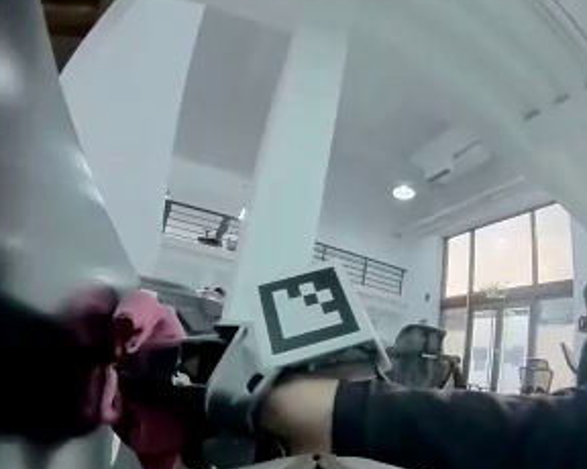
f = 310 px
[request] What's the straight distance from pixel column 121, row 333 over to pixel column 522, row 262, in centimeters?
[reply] Somewhere around 672.1 centimeters.
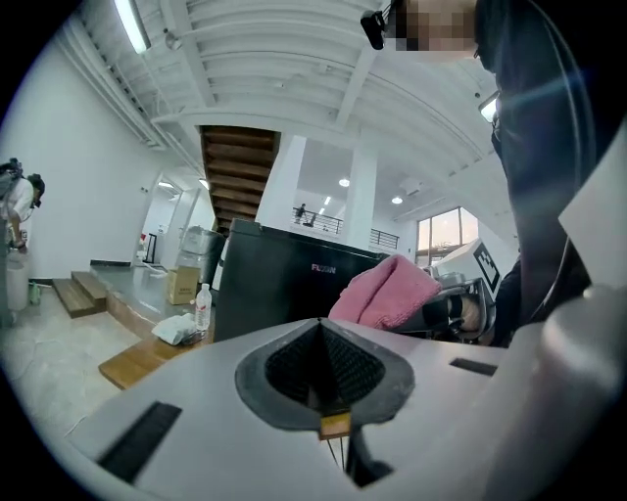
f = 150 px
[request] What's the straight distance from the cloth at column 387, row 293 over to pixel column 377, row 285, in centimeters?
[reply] Somewhere around 1.0 centimeters.
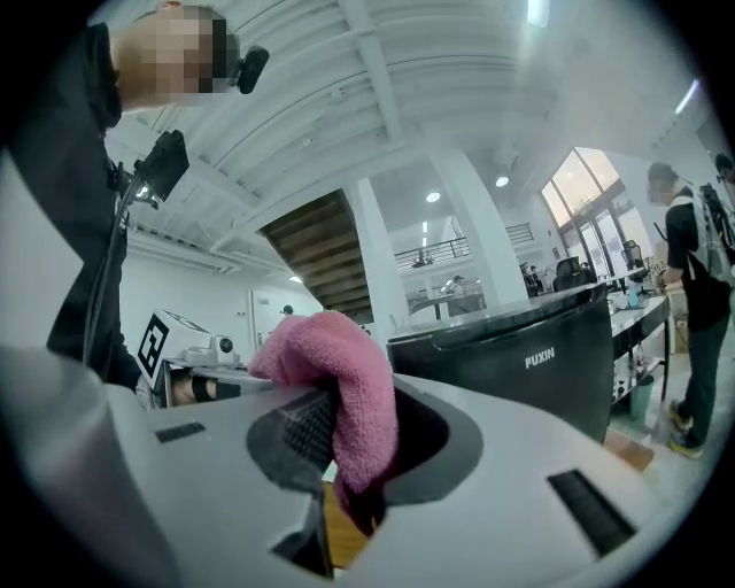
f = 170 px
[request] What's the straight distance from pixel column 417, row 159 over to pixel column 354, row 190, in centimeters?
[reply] Somewhere around 69.6 centimeters.
